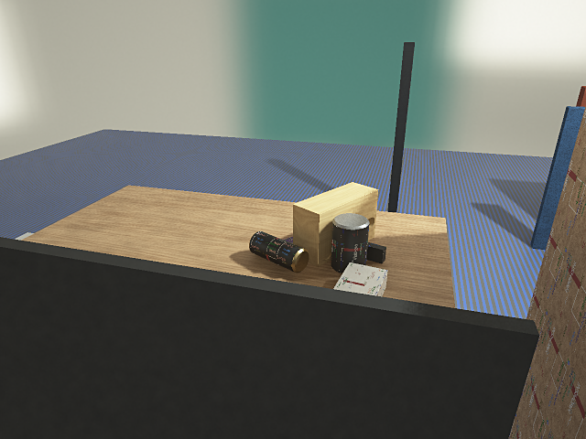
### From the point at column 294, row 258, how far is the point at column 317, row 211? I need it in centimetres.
11 cm

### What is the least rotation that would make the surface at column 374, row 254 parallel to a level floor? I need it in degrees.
90 degrees

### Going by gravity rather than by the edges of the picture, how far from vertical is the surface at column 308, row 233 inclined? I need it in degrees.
0 degrees

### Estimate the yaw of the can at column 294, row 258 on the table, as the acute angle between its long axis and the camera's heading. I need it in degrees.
49 degrees

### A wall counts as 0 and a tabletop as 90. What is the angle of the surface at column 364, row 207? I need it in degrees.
0 degrees

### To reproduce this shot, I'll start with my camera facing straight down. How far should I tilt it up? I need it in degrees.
66 degrees

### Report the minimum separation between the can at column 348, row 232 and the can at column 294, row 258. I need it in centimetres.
5 cm

